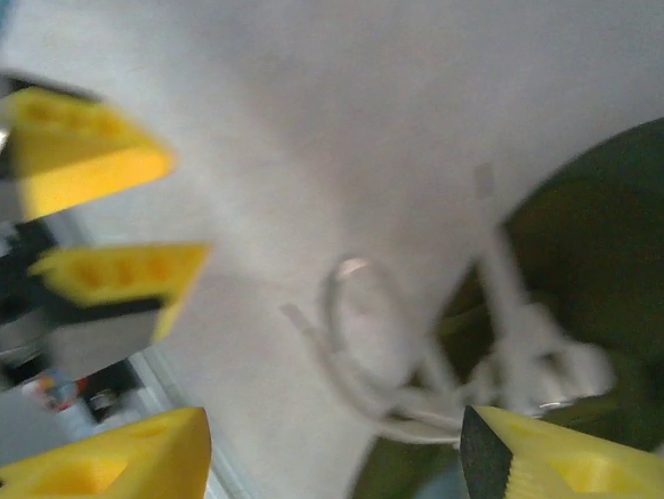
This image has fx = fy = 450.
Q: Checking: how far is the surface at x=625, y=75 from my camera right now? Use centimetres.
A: 19.2 centimetres
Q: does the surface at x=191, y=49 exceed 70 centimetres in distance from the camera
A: no
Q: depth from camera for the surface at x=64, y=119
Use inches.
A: 6.5 inches
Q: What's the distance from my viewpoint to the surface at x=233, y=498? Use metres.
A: 0.317 metres
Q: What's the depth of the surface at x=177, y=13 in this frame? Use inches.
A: 12.3 inches
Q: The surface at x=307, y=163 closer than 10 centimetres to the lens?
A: no
